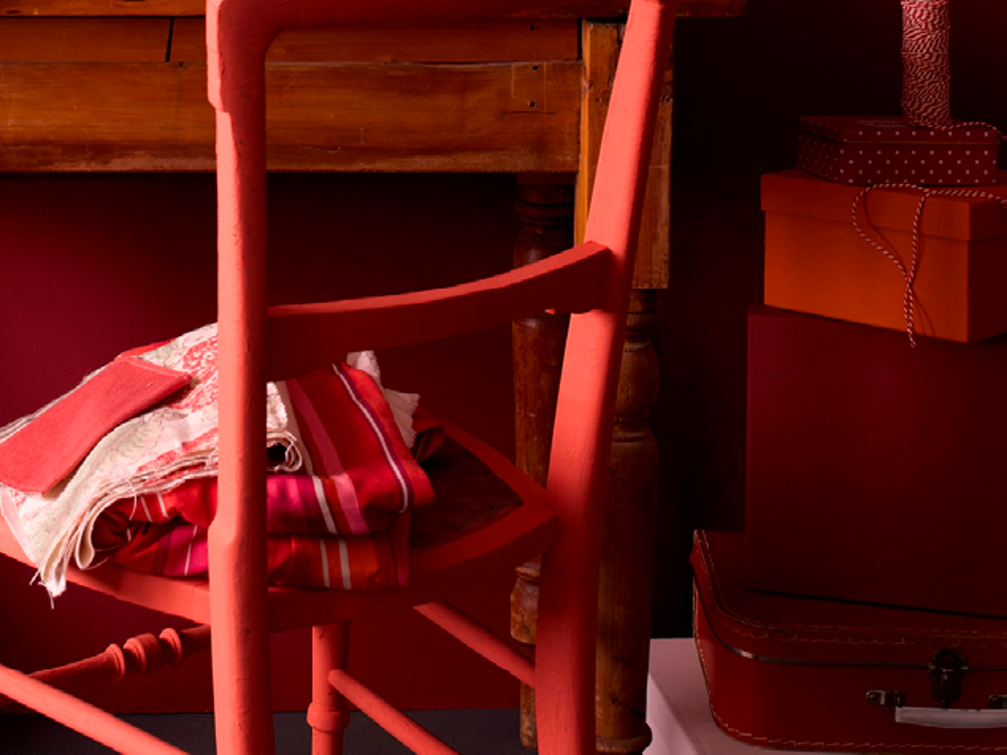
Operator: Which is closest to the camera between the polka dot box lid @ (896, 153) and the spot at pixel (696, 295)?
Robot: The polka dot box lid @ (896, 153)
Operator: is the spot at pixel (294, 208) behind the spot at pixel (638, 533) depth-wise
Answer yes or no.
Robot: Yes
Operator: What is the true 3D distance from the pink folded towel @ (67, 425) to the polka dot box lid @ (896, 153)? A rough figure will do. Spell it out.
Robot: Three feet
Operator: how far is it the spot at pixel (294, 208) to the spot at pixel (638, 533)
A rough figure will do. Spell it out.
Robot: Two feet
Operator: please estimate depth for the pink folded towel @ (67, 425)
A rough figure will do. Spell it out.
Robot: Six feet
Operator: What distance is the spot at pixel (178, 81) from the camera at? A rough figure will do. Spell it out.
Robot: Six feet
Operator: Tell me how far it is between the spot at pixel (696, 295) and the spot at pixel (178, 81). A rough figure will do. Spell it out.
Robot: Three feet
